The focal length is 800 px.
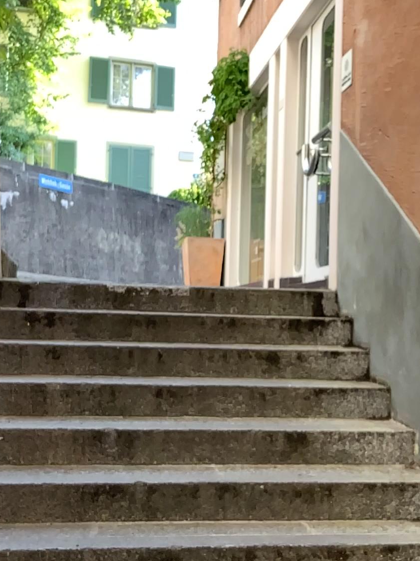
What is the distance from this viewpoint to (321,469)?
3.39m

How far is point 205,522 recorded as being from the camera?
3.10 m

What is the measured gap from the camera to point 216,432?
3630mm

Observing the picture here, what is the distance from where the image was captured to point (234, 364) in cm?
418

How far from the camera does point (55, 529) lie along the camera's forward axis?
2969mm

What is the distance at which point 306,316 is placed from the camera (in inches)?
187

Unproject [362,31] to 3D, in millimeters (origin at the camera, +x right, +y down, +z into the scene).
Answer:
(892, -1454, 4706)

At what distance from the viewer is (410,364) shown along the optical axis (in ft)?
12.2

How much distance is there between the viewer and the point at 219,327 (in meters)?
4.51

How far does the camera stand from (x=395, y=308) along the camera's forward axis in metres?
3.94
